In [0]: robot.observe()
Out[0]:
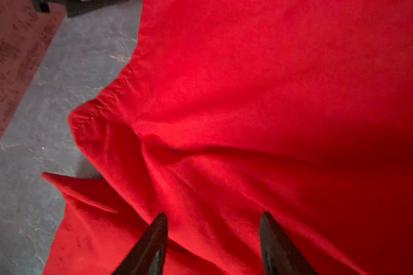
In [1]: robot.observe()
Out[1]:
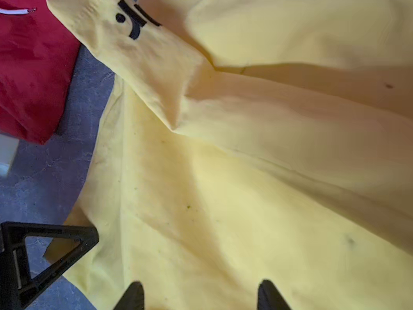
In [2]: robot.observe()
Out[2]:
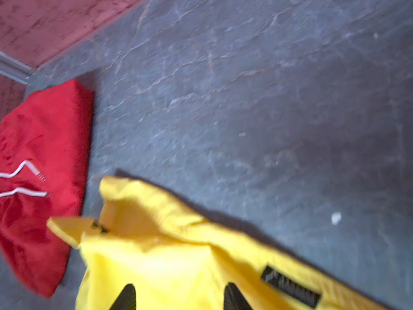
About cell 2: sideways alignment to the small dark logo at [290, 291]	8.5 centimeters to the right
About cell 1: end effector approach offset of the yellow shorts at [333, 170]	4.9 centimeters
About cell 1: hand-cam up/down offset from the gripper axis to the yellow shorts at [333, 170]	1.9 centimeters up
